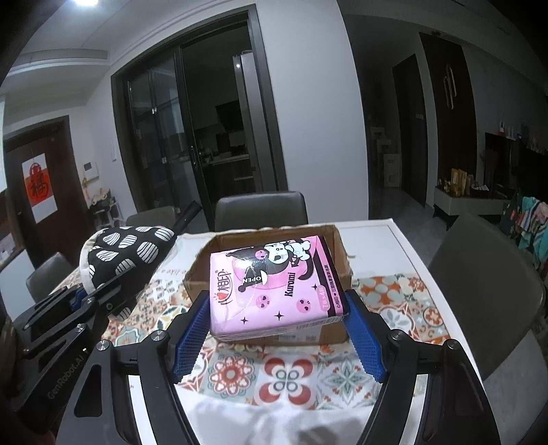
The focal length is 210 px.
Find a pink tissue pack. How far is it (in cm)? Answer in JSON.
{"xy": [284, 286], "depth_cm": 10.2}
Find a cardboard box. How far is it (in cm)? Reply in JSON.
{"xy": [191, 281], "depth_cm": 27.3}
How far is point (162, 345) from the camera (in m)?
0.064
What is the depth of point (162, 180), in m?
1.751
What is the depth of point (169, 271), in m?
0.593
